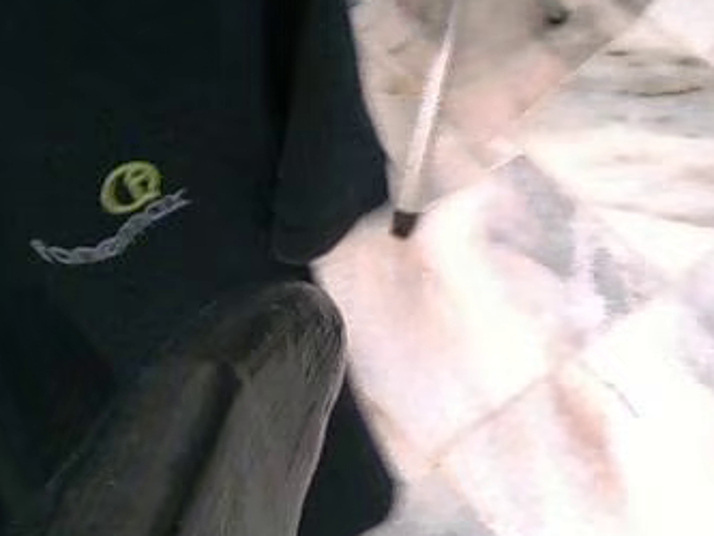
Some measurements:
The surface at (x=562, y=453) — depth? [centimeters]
90.0
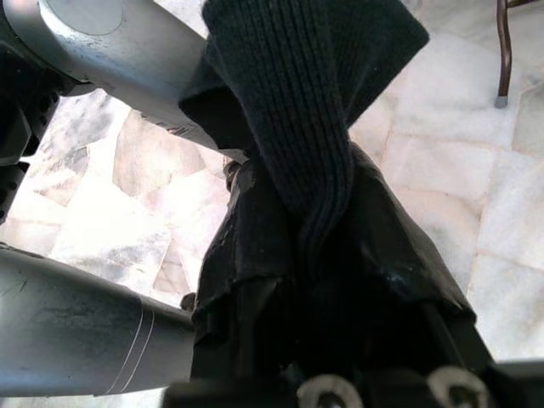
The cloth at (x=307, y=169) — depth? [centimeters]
6.0
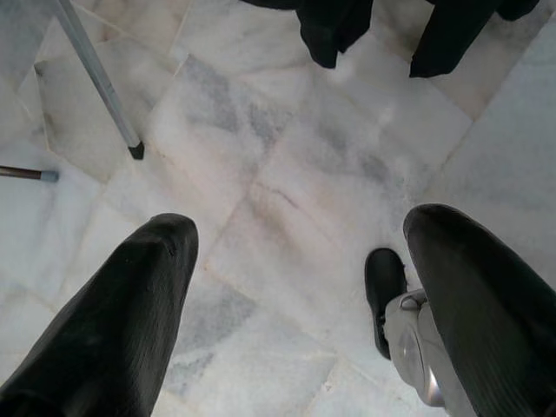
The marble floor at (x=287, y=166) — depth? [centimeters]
66.6
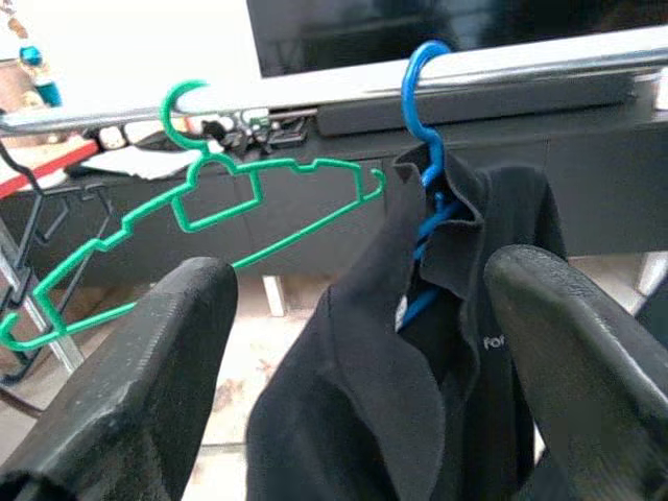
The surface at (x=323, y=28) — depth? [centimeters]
104.3
